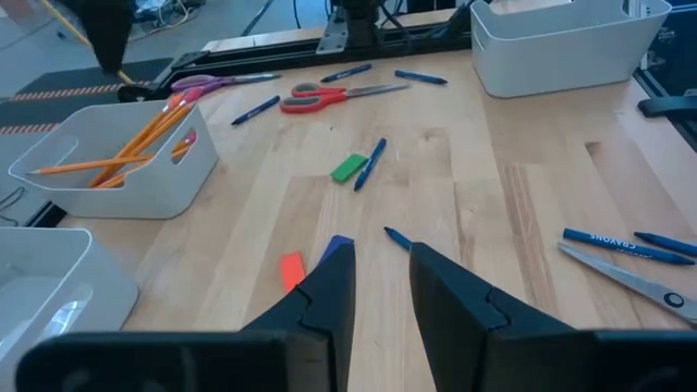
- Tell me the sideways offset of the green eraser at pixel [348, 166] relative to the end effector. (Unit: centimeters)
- 1.4 centimeters to the left.
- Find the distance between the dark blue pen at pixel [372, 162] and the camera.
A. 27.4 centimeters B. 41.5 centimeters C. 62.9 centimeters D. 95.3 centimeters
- B. 41.5 centimeters
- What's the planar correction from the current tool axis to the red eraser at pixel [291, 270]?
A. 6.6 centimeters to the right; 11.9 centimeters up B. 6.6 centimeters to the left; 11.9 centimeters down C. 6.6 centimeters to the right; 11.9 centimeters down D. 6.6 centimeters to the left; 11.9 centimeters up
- B. 6.6 centimeters to the left; 11.9 centimeters down
